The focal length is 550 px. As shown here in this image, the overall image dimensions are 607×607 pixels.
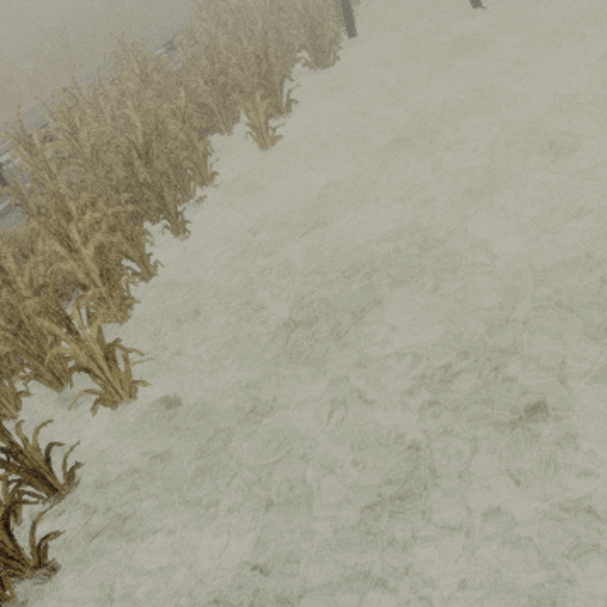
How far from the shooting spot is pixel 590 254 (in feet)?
20.7

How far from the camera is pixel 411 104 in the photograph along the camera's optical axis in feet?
41.0

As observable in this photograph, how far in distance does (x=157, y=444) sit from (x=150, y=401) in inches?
30.4

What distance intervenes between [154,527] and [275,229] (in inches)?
220

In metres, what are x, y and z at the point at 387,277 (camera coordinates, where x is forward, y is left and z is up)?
(7.20, -1.13, 0.31)

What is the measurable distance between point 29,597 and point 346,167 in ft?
27.8

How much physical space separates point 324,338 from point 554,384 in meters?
2.68

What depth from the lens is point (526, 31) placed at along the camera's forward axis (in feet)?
47.7

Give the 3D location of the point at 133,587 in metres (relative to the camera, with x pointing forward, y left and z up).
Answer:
(4.45, 1.42, -2.41)

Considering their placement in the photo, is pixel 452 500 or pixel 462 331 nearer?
pixel 452 500

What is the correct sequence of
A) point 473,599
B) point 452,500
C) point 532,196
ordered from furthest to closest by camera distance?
point 532,196
point 452,500
point 473,599

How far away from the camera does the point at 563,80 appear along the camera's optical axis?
1103 cm

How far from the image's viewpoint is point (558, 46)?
12789 millimetres

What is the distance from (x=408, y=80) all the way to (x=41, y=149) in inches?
338

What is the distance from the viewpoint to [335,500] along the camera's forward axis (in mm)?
4552

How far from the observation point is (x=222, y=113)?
518 inches

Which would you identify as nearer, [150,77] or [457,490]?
[457,490]

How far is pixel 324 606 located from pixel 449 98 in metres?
11.0

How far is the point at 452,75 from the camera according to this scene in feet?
43.7

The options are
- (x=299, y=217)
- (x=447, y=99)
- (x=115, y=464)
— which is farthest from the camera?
(x=447, y=99)

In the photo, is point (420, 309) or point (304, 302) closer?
point (420, 309)

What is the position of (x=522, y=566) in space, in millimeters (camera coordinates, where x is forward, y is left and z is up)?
(3578, -1578, -1893)
